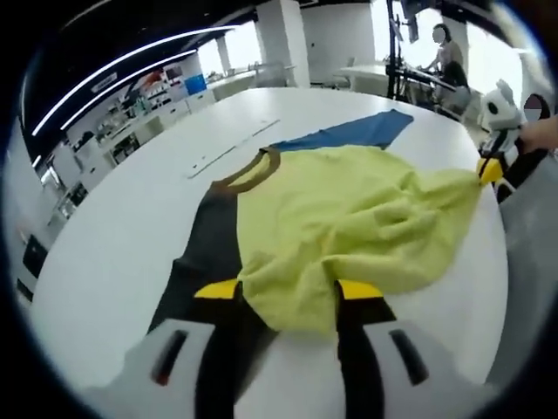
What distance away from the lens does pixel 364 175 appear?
0.224 metres

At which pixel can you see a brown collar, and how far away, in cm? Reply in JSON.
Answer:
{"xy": [253, 170], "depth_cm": 30.1}

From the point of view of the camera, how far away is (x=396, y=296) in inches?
5.52

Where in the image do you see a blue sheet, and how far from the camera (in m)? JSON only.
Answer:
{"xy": [353, 133], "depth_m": 0.362}

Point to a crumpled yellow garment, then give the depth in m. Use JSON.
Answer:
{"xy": [349, 227], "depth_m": 0.173}

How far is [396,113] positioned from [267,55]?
4.420m

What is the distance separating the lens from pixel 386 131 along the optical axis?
0.360 meters

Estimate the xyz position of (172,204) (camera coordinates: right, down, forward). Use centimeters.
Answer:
(-20.5, -0.2, 28.5)

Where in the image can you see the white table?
(113,253)

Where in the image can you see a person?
(446, 52)

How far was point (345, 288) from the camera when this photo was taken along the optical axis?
0.103 m

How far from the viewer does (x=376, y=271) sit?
0.142 metres

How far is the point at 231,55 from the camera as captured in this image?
4138mm

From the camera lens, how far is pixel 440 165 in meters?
0.262

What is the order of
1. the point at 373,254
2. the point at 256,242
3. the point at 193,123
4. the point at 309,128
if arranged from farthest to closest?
the point at 193,123
the point at 309,128
the point at 256,242
the point at 373,254

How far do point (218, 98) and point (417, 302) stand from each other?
2811mm

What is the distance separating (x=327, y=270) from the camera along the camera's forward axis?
141 millimetres

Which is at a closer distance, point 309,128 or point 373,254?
point 373,254

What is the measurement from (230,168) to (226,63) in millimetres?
6170

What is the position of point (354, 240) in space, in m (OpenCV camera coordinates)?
(0.066, 0.034, 0.169)

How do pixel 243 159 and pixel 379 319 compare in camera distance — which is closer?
pixel 379 319

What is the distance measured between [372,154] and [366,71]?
220.1cm

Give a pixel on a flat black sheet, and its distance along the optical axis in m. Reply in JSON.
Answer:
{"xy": [205, 253], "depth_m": 0.201}
